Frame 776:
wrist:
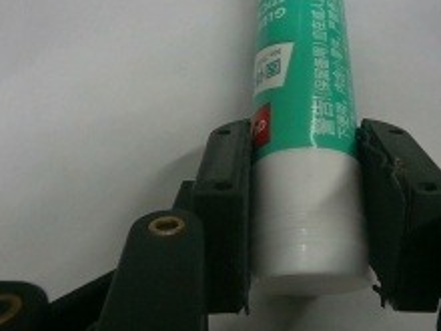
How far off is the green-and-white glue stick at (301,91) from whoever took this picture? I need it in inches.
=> 3.3 inches.
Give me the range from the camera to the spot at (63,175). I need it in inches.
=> 4.6 inches.
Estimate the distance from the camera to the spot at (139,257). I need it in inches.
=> 2.5 inches.
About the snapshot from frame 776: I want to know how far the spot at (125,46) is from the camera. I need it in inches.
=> 5.2 inches.
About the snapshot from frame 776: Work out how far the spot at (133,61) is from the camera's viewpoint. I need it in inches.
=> 5.1 inches.
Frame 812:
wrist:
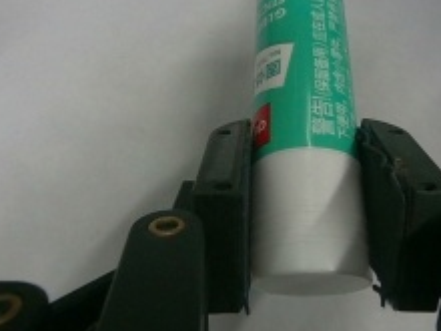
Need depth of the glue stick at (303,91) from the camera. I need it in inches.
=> 3.3 inches.
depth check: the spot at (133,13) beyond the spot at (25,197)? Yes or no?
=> Yes.
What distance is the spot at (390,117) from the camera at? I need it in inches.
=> 6.2 inches.
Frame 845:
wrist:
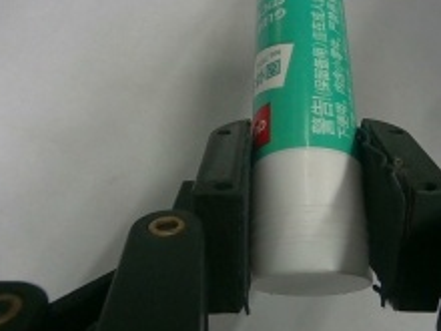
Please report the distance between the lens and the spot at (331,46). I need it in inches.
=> 3.5 inches.
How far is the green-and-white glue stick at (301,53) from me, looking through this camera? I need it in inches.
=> 3.4 inches.
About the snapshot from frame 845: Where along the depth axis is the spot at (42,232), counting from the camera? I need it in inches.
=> 6.0 inches.
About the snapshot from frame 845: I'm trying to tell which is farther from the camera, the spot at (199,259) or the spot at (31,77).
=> The spot at (31,77).
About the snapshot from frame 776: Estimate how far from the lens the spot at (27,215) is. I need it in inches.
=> 4.4 inches.
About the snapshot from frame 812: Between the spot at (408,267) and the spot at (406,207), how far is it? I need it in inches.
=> 0.4 inches.
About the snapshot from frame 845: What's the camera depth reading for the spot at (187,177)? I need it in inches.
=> 6.2 inches.
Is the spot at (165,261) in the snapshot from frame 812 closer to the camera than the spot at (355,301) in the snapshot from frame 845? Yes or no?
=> Yes.
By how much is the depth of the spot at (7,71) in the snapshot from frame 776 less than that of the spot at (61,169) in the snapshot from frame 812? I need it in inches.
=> 0.8 inches.
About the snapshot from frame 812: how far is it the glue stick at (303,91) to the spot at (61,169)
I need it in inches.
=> 3.8 inches.
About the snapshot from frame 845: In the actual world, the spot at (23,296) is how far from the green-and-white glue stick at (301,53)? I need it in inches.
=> 2.5 inches.
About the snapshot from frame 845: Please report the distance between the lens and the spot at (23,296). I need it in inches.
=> 2.5 inches.
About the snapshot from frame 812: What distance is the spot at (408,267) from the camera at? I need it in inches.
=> 2.7 inches.
